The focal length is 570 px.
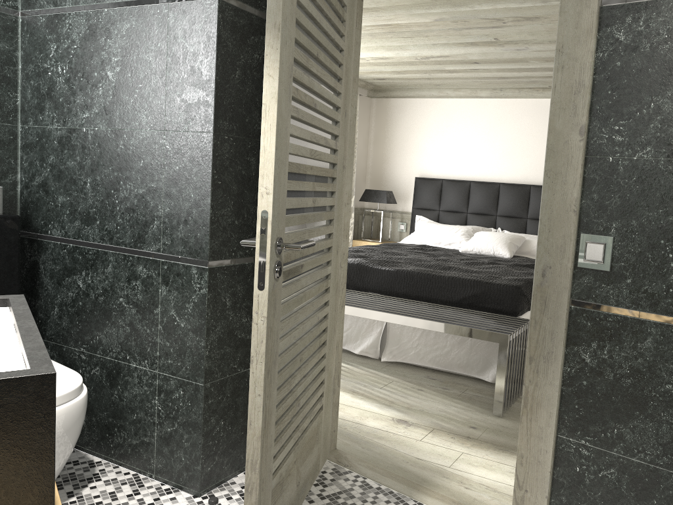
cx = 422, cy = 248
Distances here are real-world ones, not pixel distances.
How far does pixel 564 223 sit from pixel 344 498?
1624 millimetres

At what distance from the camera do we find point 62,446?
2338mm

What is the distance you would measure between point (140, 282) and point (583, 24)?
2218mm

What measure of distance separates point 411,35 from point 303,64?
3.16 meters

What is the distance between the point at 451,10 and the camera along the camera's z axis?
424 centimetres

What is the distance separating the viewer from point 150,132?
2584mm

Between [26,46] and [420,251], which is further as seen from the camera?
[420,251]

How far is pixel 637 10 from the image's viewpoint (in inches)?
80.6

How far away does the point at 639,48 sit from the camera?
2049 millimetres

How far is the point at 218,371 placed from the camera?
2610 mm

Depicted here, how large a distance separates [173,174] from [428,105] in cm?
557

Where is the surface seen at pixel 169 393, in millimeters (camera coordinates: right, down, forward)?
(-1158, 665, 2629)

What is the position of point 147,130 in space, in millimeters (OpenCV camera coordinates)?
(-1242, -531, 2593)

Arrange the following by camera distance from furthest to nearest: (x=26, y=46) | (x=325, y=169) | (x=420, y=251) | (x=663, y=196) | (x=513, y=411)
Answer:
(x=420, y=251)
(x=513, y=411)
(x=26, y=46)
(x=325, y=169)
(x=663, y=196)

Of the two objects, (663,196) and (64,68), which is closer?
(663,196)

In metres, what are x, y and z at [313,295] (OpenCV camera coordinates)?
(-0.47, 0.21, 2.50)

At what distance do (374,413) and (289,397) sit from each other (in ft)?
4.98

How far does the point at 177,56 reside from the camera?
2.49 metres

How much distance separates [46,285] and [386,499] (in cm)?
204

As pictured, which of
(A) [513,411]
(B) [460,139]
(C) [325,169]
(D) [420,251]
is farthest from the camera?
(B) [460,139]

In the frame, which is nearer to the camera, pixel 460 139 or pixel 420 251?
pixel 420 251

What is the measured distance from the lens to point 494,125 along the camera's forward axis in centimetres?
737

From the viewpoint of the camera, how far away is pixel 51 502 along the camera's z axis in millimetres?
1119
